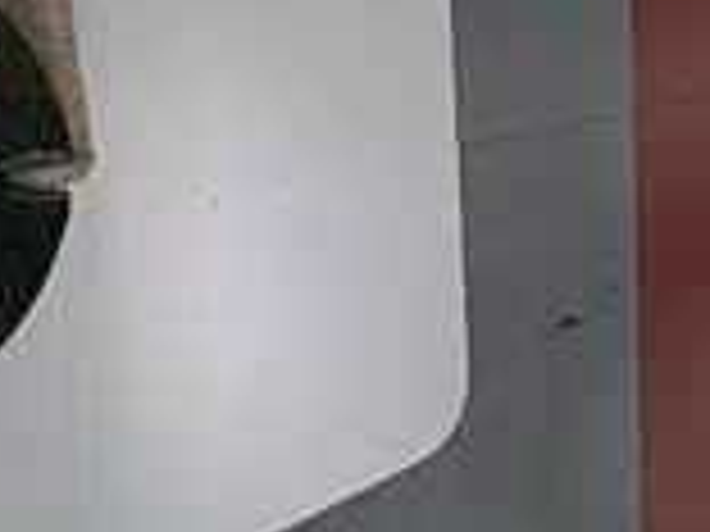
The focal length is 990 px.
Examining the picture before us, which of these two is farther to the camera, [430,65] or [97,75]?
[430,65]

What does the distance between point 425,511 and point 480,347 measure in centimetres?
31.4

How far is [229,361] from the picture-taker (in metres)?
0.438

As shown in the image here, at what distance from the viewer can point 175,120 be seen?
0.401 metres

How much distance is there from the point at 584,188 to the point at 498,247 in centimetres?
31.7

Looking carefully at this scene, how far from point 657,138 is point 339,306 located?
197.0 cm

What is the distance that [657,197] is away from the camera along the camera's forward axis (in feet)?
7.594

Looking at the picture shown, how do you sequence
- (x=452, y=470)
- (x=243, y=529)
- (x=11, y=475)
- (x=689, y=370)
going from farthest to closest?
(x=689, y=370) > (x=452, y=470) > (x=243, y=529) > (x=11, y=475)

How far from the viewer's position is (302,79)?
44.6cm

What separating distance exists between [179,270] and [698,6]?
223.6cm

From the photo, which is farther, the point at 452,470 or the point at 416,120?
the point at 452,470

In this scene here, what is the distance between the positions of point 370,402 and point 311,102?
0.507 feet

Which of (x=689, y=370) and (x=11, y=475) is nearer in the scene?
(x=11, y=475)

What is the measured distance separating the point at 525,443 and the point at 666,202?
71.8 centimetres

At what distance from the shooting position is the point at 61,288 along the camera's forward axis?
1.238 feet

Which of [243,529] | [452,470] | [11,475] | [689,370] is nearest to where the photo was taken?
[11,475]

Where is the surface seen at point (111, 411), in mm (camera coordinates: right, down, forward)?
(-95, 56, 399)

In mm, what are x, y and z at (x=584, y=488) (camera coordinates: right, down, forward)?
(512, 491, 2225)

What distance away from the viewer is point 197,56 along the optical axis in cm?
40.5

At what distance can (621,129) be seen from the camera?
84.91 inches

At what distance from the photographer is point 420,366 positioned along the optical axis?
525 mm

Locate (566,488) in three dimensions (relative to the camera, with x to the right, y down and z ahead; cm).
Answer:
(46.0, 47.9, 217.3)

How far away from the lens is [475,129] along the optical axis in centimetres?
179.9
